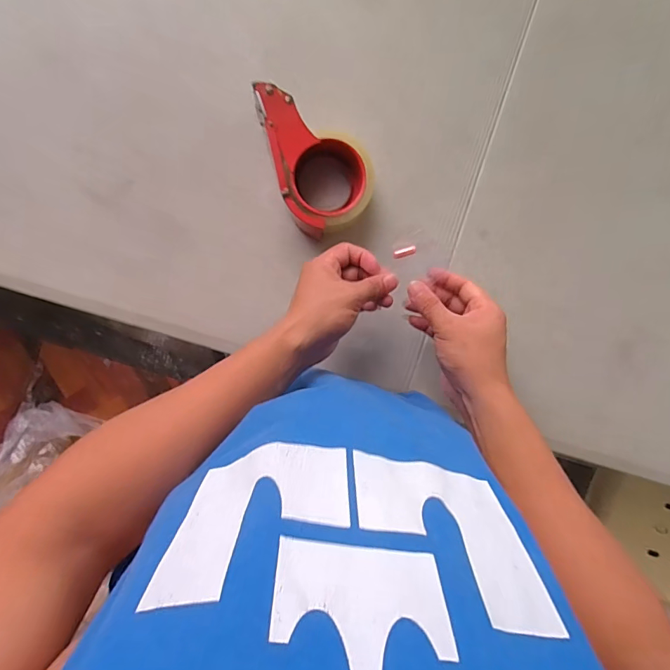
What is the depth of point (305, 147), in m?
0.439
